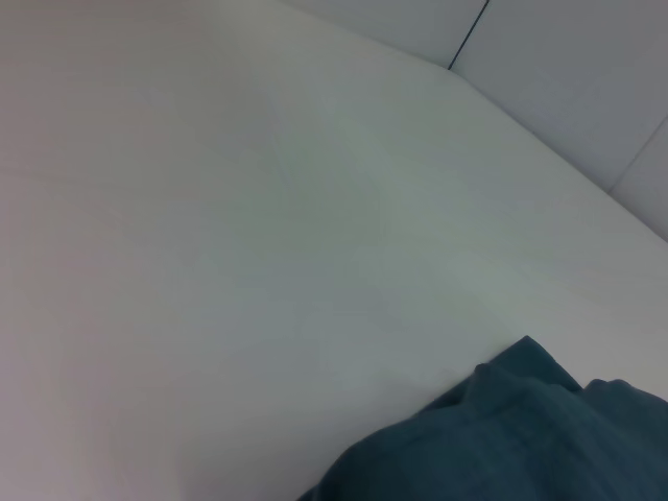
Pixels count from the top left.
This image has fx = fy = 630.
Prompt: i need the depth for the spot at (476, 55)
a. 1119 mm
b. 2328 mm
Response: a.

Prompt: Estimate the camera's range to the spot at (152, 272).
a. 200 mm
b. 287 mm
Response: b.

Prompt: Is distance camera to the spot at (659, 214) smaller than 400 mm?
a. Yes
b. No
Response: b.

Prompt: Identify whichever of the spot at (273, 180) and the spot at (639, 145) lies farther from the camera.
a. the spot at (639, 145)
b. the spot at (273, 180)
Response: a.

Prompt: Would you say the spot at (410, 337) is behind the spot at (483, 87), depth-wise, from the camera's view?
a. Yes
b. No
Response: b.

